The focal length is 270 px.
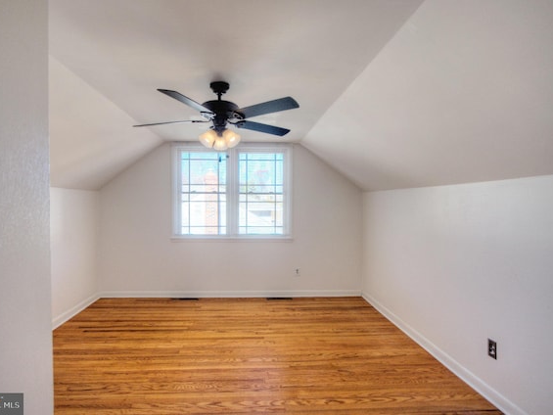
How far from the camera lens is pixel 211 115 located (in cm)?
204

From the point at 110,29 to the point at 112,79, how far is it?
65 centimetres

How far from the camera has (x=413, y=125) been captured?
205cm

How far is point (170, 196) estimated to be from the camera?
13.6 ft

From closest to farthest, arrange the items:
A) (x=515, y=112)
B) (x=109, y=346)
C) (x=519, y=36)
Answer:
(x=519, y=36)
(x=515, y=112)
(x=109, y=346)

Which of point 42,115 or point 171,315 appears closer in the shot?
point 42,115

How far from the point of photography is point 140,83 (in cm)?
210

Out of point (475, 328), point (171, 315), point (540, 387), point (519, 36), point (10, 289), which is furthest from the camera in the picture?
point (171, 315)

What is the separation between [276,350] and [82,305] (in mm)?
2809

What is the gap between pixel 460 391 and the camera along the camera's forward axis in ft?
7.08

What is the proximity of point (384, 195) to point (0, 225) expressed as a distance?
3.74m

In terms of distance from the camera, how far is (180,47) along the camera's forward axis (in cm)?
163

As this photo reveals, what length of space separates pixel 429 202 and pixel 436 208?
12cm

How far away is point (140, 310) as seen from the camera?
11.9 feet

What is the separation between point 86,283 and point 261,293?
2511 millimetres

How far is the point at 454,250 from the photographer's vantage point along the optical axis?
96.8 inches

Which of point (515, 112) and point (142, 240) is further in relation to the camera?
point (142, 240)

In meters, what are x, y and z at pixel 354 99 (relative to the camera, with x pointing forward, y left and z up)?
(2.25, -0.64, 0.89)

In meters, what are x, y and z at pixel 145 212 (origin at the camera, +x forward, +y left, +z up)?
(4.09, 2.01, -0.08)

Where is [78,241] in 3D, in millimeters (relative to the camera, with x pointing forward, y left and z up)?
(3573, 2667, -455)

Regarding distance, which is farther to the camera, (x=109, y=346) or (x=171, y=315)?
(x=171, y=315)

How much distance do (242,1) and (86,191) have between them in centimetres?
358

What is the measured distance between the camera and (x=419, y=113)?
1.89 meters
